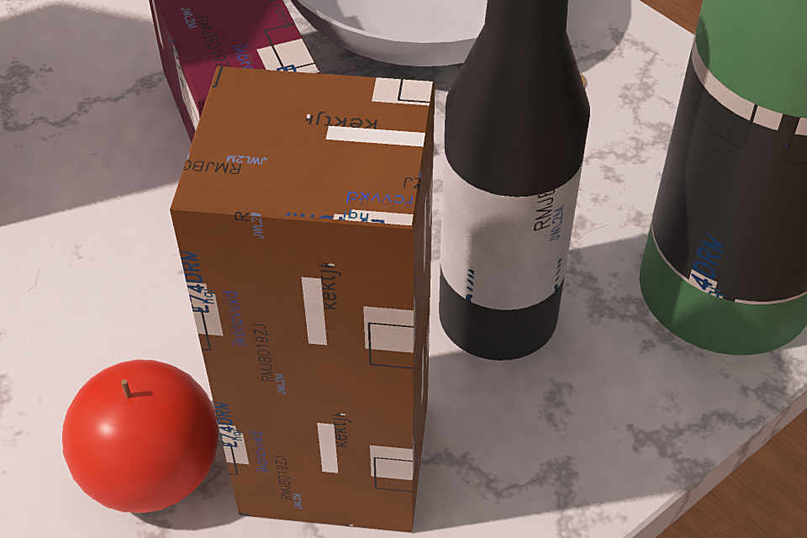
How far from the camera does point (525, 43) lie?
440 millimetres

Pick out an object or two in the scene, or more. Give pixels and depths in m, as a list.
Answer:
- box (313, 287): 0.388 m

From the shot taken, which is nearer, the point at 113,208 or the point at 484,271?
the point at 484,271

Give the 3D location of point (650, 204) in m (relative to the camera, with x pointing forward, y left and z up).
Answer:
(0.638, -0.135, 0.035)

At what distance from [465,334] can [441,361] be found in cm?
1.9

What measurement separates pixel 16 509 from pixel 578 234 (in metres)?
0.312

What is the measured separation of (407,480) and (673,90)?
335 millimetres

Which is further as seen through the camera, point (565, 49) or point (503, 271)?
point (503, 271)

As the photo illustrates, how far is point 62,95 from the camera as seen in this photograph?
2.289 feet

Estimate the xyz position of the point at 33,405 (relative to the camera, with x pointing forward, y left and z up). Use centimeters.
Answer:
(55.4, 17.6, -6.5)

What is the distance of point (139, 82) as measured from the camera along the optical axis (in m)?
0.705

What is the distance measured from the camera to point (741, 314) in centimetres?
54.9

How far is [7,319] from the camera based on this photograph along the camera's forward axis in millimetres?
588

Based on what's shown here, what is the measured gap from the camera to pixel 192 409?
491 mm

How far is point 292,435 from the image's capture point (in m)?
0.460

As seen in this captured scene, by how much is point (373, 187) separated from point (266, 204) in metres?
0.034

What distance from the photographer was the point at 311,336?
409 millimetres

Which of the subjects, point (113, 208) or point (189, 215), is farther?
point (113, 208)
